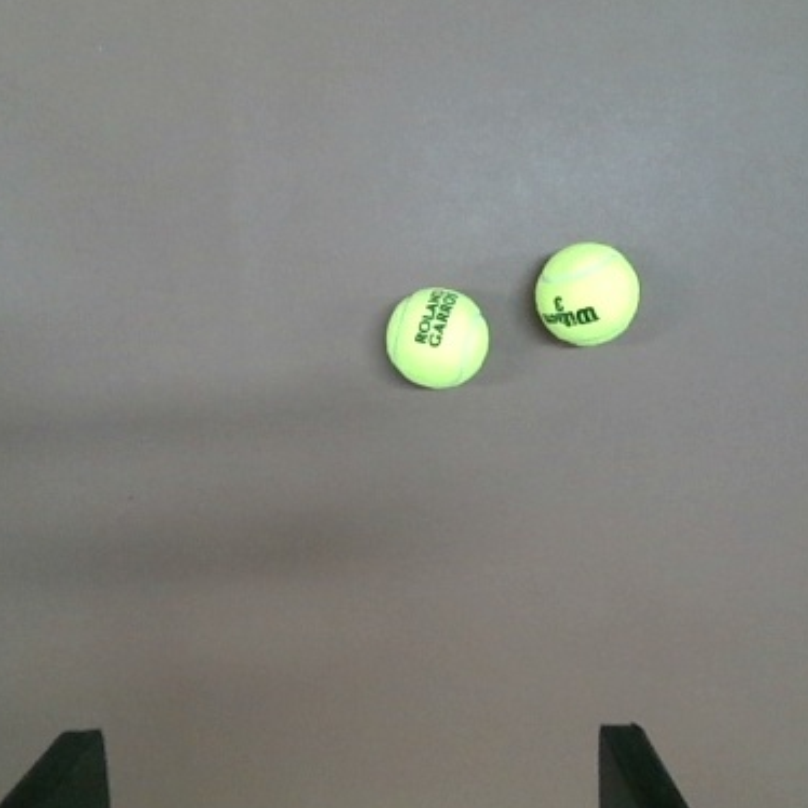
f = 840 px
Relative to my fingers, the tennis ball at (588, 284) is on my right.
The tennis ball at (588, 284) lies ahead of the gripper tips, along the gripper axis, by 15 in.
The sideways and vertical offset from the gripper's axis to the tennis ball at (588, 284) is 5 in right and 4 in up.
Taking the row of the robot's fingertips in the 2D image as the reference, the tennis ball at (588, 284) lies above it.
